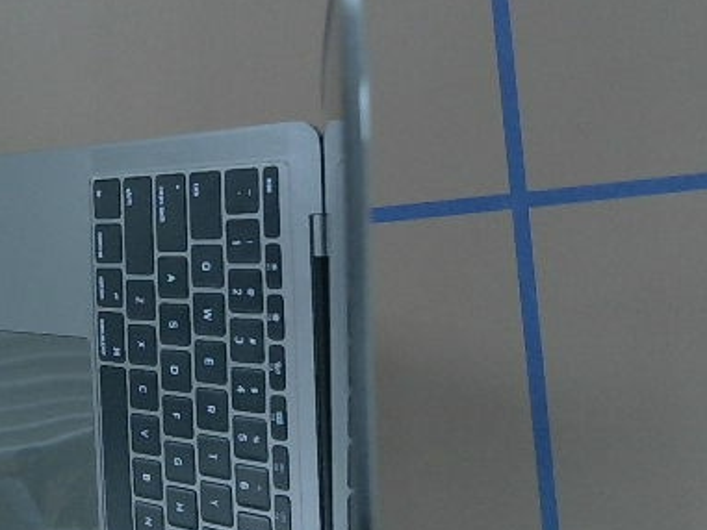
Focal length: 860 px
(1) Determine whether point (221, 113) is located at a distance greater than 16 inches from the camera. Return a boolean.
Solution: True
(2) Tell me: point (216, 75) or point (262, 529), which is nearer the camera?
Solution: Point (262, 529).
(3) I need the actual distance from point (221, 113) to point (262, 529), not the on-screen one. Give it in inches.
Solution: About 12.5 inches.
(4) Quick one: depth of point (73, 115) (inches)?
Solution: About 21.0 inches.
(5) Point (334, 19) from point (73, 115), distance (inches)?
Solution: About 6.9 inches.
